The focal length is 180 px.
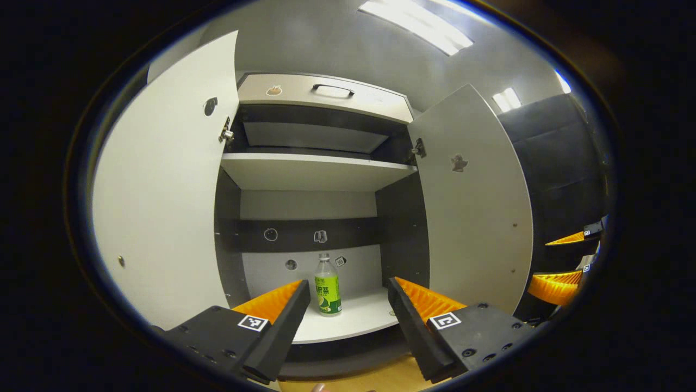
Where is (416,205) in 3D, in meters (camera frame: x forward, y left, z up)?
(0.466, -0.193, -0.023)

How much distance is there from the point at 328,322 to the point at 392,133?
0.674 metres

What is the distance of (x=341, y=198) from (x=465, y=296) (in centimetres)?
52.9

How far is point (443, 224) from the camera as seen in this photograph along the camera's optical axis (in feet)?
1.174

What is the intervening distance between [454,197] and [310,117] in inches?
16.90

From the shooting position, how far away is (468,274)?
0.271 m

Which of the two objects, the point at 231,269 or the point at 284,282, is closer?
the point at 231,269

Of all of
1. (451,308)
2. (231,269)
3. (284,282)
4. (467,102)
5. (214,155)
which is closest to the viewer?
(451,308)

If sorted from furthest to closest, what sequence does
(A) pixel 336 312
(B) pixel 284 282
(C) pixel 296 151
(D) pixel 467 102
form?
(C) pixel 296 151 → (B) pixel 284 282 → (A) pixel 336 312 → (D) pixel 467 102

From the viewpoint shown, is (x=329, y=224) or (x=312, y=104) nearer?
(x=312, y=104)

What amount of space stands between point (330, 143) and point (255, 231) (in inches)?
16.79

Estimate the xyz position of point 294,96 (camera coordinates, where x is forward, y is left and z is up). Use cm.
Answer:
(35.1, 13.4, 29.0)

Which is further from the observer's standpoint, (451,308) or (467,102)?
(467,102)

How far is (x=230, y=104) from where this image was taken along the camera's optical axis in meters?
0.243

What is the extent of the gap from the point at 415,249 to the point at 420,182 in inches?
8.59

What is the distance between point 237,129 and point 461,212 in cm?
58.6

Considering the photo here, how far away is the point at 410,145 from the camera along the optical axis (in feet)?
1.543

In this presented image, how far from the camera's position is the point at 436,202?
38.2 cm

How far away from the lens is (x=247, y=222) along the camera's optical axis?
49.4 cm

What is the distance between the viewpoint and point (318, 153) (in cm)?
62.9

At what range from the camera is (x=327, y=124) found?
0.464 m

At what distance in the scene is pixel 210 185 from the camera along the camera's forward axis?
0.224 metres

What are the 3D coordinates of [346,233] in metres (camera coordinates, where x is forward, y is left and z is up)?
(0.605, 0.005, -0.142)
